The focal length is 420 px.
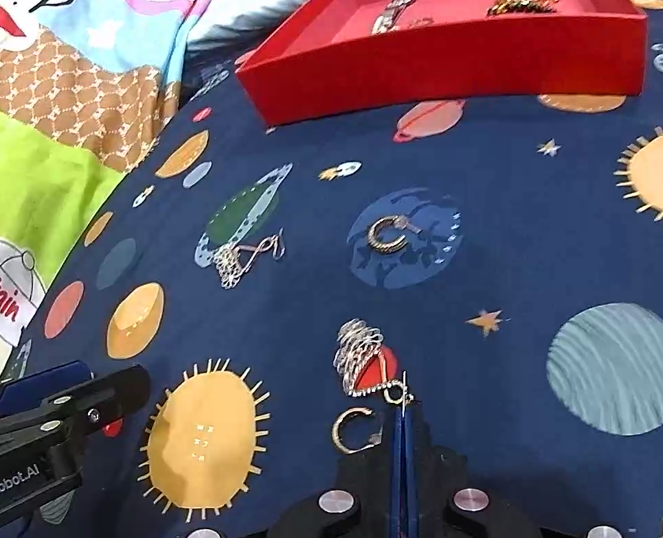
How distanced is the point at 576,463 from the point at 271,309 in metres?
0.134

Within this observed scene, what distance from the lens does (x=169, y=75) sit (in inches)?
18.55

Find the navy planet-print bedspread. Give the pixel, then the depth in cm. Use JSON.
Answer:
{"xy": [643, 263], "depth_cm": 12.4}

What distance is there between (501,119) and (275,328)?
0.151m

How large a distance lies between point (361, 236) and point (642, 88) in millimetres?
181

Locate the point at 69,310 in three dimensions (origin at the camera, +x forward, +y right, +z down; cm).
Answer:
(26.8, -19.3, 2.4)

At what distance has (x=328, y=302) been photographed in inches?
6.84

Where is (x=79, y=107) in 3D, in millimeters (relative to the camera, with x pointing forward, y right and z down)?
(425, -312, -200)

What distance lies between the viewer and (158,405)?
0.179m

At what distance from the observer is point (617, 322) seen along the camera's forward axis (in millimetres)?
118

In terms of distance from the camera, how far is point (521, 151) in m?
0.180

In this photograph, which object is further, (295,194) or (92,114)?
(92,114)

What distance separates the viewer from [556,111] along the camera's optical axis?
0.615 ft

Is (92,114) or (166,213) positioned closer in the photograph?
(166,213)

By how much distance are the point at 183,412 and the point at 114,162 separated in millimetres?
367

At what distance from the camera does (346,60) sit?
0.732 ft

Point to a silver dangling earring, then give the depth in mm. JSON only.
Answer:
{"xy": [363, 359], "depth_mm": 152}

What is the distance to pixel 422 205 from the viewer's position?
183 millimetres
